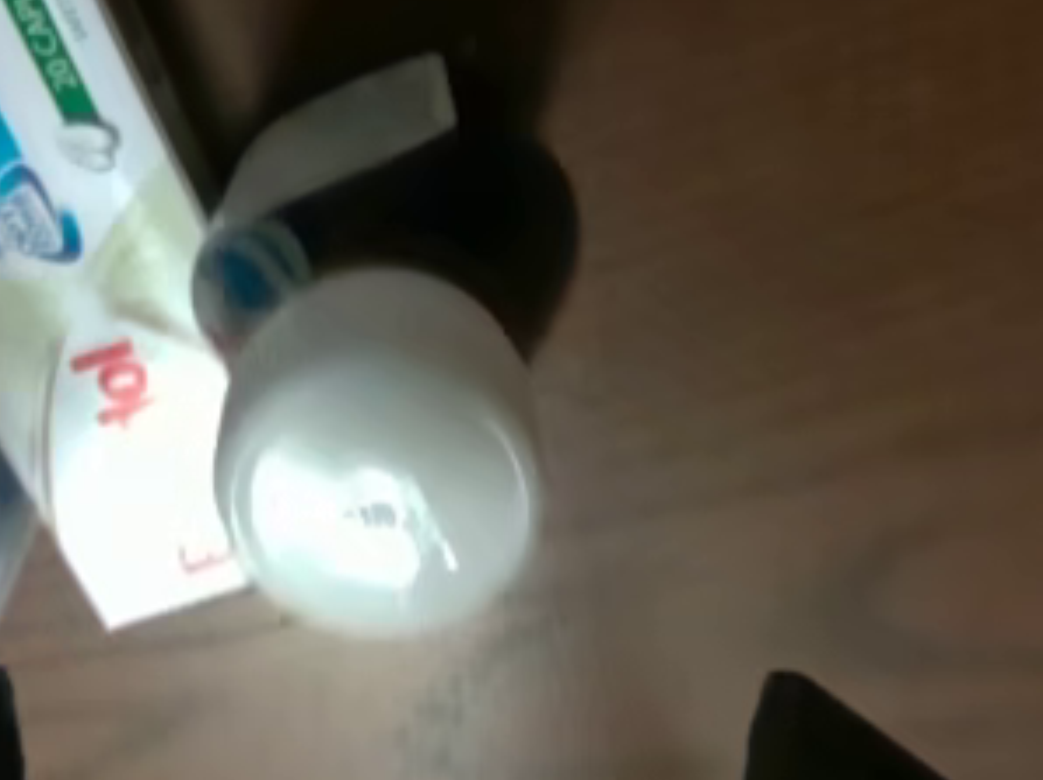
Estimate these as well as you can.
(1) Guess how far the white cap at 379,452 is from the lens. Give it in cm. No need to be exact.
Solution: Estimated at 10 cm.
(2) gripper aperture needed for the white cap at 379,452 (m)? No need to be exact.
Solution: Something like 0.03 m.
